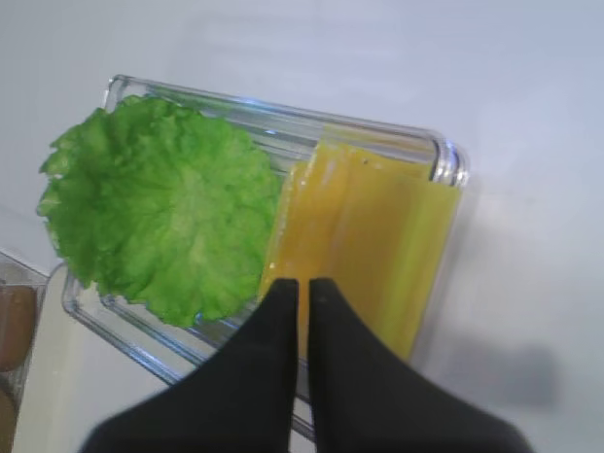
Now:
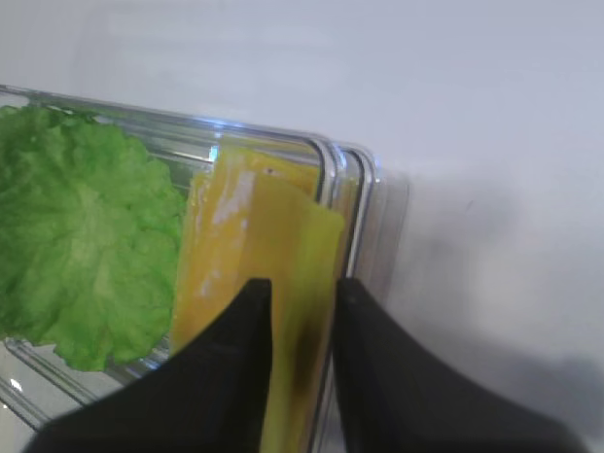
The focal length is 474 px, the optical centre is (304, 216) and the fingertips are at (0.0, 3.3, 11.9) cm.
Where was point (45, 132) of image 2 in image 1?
[161, 120]
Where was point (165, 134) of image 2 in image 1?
[265, 128]
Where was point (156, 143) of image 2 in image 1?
[255, 135]
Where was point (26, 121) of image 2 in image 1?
[148, 109]
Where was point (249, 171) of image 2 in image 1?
[346, 162]
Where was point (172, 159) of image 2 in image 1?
[268, 150]
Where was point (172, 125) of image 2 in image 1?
[274, 121]
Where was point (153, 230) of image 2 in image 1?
[247, 209]
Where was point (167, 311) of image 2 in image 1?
[255, 278]
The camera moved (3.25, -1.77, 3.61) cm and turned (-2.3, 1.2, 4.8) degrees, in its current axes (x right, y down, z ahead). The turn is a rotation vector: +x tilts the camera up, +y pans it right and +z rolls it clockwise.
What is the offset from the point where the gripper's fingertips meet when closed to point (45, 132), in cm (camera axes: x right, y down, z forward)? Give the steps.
In image 1: (161, 120)
Lens distortion: small
Corrected for the turn = (161, 120) rotated by (2.3, -1.2, -4.8) degrees = (140, 112)
Parallax in x = 140 - 45 = 95 px
Pixels from centre = 140 - 304 = -164 px
Depth = (focal length × move right - pixels from centre × move ahead) / parallax = (474 × 3.25 - (-164) × 3.61) / 95 = (1540.5 - (-592.04)) / 95 = 2132.54 / 95 = 22.4 cm
Right of the camera ≈ -12.1 cm
Down from the camera ≈ -3.9 cm
Offset = (right, down, depth) - fingertips = (-12.1, -3.9, 22.4) - (0.0, 3.3, 11.9) = (-12.1, -7.2, 10.5) cm
Between the fingers? no
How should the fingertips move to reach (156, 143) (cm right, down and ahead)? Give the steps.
In image 1: (255, 135)
Lens distortion: small
Corrected for the turn = (255, 135) rotated by (2.3, -1.2, -4.8) degrees = (237, 120)
Parallax in x = 237 - 156 = 81 px
Pixels from centre = 237 - 304 = -67 px
Depth = (focal length × move right - pixels from centre × move ahead) / parallax = (474 × 3.25 - (-67) × 3.61) / 81 = (1540.5 - (-241.87)) / 81 = 1782.37 / 81 = 22.0 cm
Right of the camera = (x - centre x) × depth / focal length = (156 - 304) × 22.0 / 474 = -6.9 cm
Down from the camera = (y - centre y) × depth / focal length = (143 - 216) × 22.0 / 474 = -3.4 cm
Offset = (right, down, depth) - fingertips = (-6.9, -3.4, 22.0) - (0.0, 3.3, 11.9) = (-6.9, -6.7, 10.1) cm
Between the fingers? no
